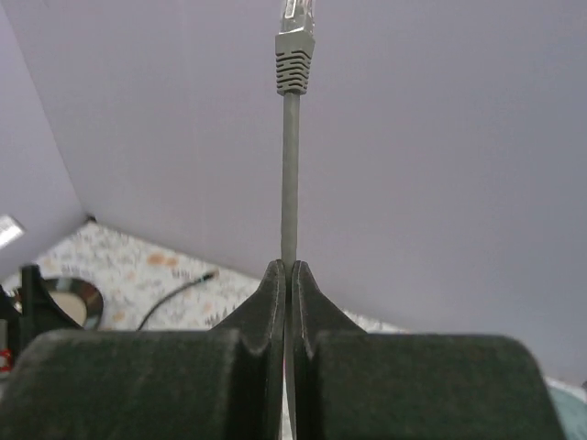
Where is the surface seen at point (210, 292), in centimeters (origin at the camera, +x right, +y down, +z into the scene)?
(-17.3, 14.3, 75.0)

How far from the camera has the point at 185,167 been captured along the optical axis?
27.94 inches

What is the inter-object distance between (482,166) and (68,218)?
0.93 meters

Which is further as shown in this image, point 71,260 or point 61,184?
point 61,184

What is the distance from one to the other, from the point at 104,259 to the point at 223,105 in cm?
46.7

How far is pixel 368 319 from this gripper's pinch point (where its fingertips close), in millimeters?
622

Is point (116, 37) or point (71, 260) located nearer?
point (116, 37)

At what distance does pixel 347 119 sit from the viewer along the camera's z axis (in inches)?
20.86

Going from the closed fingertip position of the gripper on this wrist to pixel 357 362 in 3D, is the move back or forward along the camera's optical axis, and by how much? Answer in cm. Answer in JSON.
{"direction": "back", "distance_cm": 11.7}

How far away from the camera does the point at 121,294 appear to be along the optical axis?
0.73 meters

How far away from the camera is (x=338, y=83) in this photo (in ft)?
1.66

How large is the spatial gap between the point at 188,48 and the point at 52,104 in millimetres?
394

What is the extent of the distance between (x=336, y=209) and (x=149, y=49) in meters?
0.41

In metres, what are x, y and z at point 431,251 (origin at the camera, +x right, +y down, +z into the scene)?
(0.230, 0.046, 0.600)

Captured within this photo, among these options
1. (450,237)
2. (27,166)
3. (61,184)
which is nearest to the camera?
(450,237)

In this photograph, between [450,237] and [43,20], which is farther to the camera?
[43,20]

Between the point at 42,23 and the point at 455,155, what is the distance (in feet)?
2.45

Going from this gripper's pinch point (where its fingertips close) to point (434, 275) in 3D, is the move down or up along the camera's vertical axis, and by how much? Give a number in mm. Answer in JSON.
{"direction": "down", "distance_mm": 70}

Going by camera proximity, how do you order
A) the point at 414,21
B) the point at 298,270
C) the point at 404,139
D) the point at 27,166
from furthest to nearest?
the point at 27,166, the point at 404,139, the point at 414,21, the point at 298,270

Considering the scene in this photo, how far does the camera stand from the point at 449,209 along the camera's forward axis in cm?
54.6

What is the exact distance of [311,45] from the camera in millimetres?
140

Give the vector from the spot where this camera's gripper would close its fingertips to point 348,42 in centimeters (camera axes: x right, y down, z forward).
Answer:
(7.3, -25.8, 32.2)

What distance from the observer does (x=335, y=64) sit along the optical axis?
0.49 metres

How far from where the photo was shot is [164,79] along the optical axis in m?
0.61

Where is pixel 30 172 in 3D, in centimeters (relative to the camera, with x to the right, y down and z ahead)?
(-57.9, -11.3, 78.4)

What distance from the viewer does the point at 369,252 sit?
2.130 feet

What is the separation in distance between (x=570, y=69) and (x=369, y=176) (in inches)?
10.75
